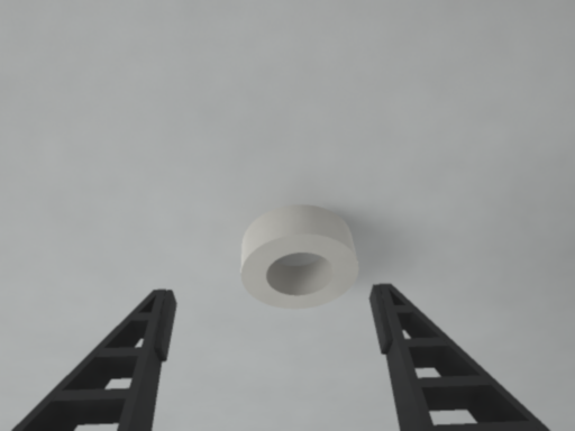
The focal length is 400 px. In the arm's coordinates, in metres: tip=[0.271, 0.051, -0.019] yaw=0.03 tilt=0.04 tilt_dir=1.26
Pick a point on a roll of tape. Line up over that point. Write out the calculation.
Roll of tape: at (293, 237)
Spot straight below the gripper: (269, 177)
Error right in the picture ≈ 0.009 m
Error up in the picture ≈ -0.018 m
Picture right, in the arm's axes = (cos(yaw), sin(yaw)) = (cos(0.03), sin(0.03)) = (1.000, 0.030)
Picture up, in the arm's axes = (-sin(yaw), cos(yaw)) = (-0.030, 1.000)
Move = error right × picture right + error up × picture up = 0.009 × (1.000, 0.030) + (-0.018) × (-0.030, 1.000) = (0.010, -0.018) m
Target = tip + move = (0.271, 0.051) + (0.010, -0.018) = (0.281, 0.033) m
Length of the move = √(0.010² + (-0.018)²) = 0.021 m
Already lined up (within 0.02 m)? 0.021 ≥ 0.02, so no
